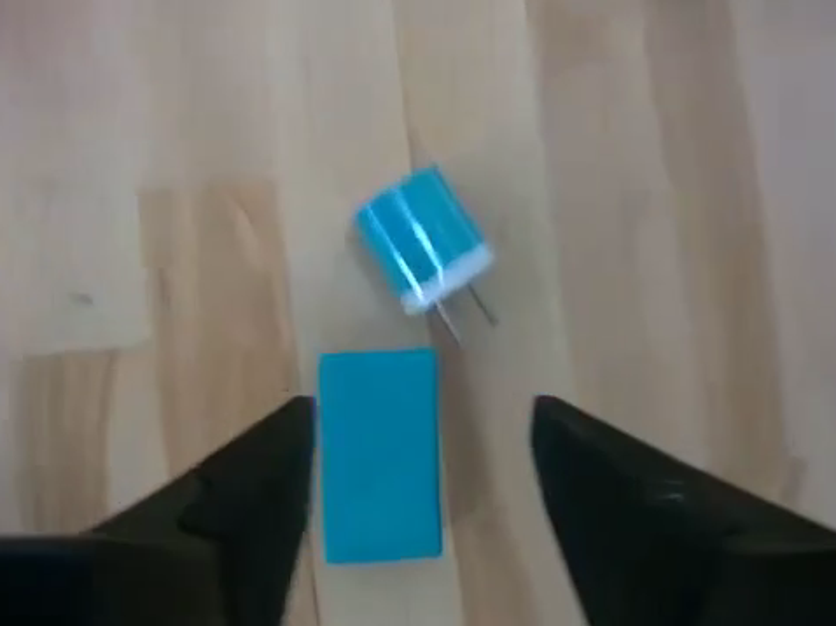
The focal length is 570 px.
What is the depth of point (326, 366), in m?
0.159
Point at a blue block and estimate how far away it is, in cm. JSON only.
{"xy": [378, 387], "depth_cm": 16.2}
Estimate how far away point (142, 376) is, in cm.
17.2
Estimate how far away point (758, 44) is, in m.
0.203
